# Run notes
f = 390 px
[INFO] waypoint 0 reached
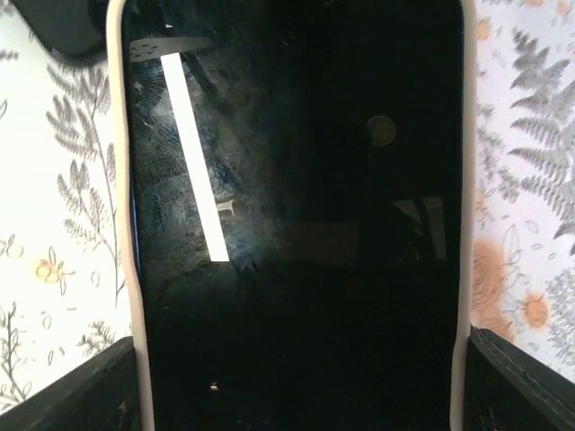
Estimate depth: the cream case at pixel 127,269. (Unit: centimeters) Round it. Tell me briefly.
9 centimetres.
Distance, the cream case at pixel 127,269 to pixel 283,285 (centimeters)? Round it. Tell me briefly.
About 3 centimetres.
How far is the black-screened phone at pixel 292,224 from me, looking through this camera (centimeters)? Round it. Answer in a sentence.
It's roughly 9 centimetres from the lens.
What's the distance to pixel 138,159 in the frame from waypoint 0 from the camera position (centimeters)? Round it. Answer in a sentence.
The camera is 8 centimetres from pixel 138,159 in the frame from waypoint 0.
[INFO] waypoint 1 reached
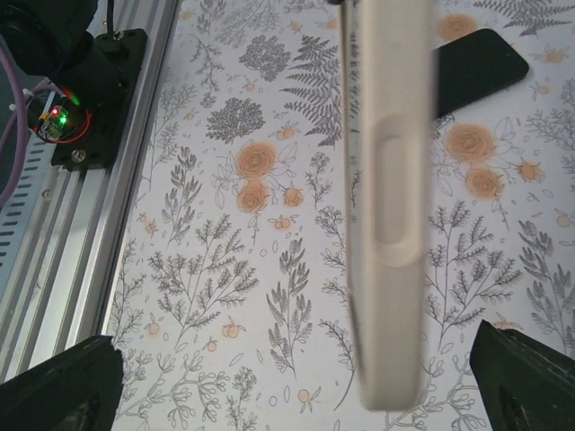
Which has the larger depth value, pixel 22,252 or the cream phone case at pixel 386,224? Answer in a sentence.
I think pixel 22,252.
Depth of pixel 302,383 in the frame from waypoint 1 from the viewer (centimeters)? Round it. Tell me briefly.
Approximately 28 centimetres.
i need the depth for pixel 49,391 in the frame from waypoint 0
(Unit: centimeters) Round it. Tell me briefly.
7 centimetres or so.
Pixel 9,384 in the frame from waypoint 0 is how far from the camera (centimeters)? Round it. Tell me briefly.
Close to 15 centimetres.
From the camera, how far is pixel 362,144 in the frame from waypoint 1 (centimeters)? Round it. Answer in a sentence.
I'd estimate 7 centimetres.
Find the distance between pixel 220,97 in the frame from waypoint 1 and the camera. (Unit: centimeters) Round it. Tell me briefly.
Close to 42 centimetres.
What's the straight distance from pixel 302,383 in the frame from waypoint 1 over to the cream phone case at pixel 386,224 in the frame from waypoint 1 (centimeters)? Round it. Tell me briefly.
Approximately 25 centimetres.
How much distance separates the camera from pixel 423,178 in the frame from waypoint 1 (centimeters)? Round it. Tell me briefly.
About 7 centimetres.
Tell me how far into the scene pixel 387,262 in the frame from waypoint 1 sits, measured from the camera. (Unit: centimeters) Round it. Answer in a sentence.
It's roughly 7 centimetres from the lens.
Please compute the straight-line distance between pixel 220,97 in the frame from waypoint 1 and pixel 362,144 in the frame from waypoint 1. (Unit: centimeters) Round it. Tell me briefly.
Close to 39 centimetres.
